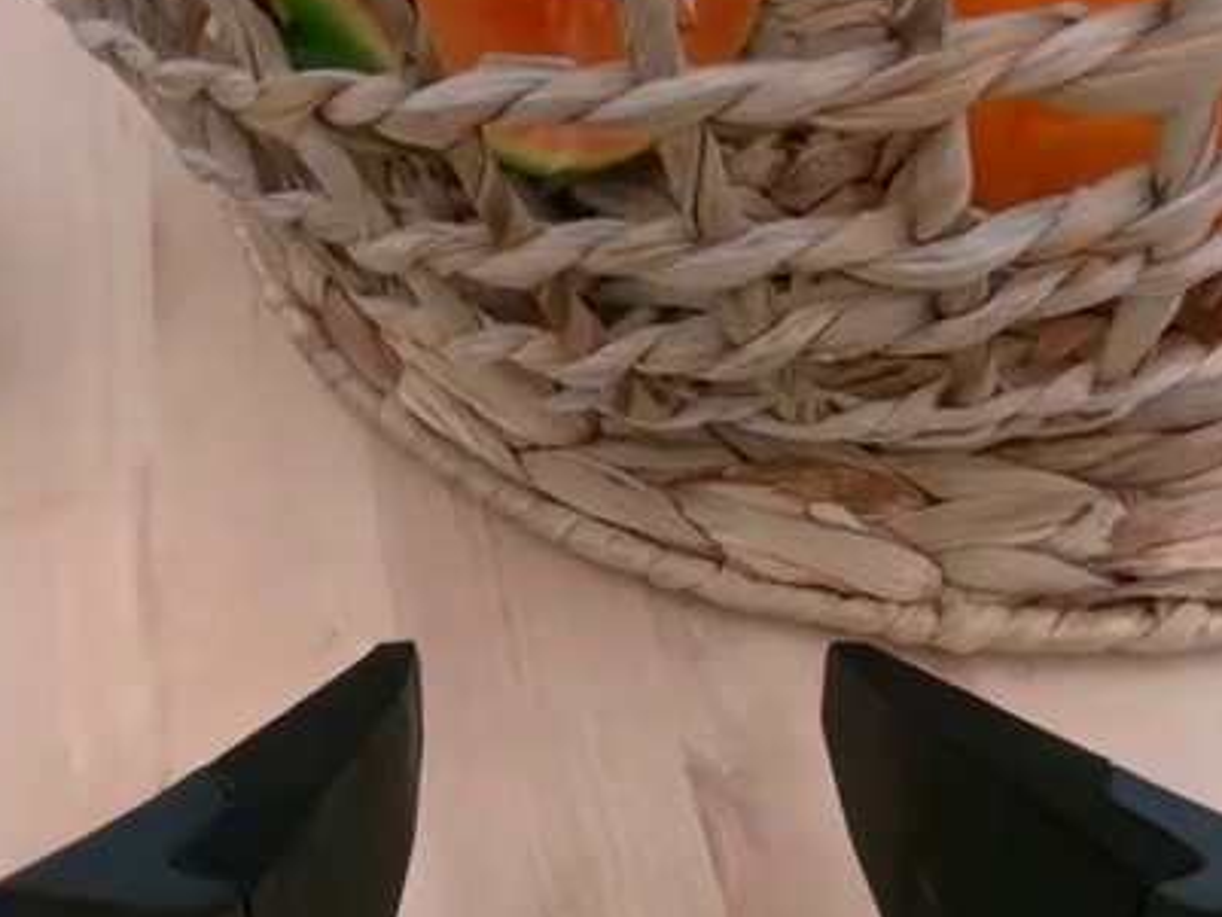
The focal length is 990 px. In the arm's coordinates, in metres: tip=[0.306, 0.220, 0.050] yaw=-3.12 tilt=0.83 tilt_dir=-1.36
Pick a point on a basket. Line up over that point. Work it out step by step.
Basket: pixel (857, 412)
Spot straight below the gripper: (684, 779)
Gap right in the image ~ 0.031 m
Gap up in the image ~ 0.044 m
Image right, in the arm's axes = (cos(yaw), sin(yaw)) = (cos(-3.12), sin(-3.12)) = (-1.000, -0.022)
Image up, in the arm's axes = (-sin(yaw), cos(yaw)) = (0.022, -1.000)
Move = gap right * image right + gap up * image up = 0.031 * (-1.000, -0.022) + 0.044 * (0.022, -1.000) = (-0.030, -0.045) m
Target = tip + move = (0.306, 0.220) + (-0.030, -0.045) = (0.276, 0.175) m
Distance to move = sqrt((-0.030)**2 + (-0.045)**2) = 0.054 m
Already lined up (within 0.02 m)? 0.054 >= 0.02, so no
